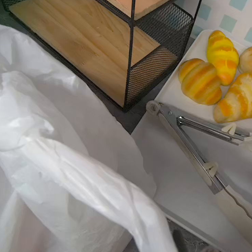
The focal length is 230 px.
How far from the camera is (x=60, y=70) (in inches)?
6.00

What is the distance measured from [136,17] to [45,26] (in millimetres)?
262

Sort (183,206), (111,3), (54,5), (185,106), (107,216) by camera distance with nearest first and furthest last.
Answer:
(107,216), (111,3), (183,206), (185,106), (54,5)

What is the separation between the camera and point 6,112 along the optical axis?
0.11m

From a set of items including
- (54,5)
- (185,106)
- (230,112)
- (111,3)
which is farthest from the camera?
(54,5)

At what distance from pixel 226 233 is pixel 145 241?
0.873ft

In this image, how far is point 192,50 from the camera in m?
0.45

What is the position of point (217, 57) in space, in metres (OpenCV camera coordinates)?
(0.174, -0.123, 0.407)

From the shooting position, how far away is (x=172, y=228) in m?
0.30

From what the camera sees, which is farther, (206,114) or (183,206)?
(206,114)

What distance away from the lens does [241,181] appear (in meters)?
0.32

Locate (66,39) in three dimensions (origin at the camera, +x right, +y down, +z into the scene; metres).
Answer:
(-0.100, -0.146, 0.432)

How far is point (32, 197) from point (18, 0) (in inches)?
17.71

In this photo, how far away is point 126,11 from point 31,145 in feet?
0.62

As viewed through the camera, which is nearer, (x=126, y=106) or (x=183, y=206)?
(x=183, y=206)

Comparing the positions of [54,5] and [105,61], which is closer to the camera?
[105,61]

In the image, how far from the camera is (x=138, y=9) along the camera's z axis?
0.24m

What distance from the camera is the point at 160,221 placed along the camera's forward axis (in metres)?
0.08

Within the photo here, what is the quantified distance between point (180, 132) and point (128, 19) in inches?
6.14

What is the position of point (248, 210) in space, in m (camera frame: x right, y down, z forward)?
(0.159, 0.102, 0.276)

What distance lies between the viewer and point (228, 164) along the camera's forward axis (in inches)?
13.14

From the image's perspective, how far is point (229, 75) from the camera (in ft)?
1.29
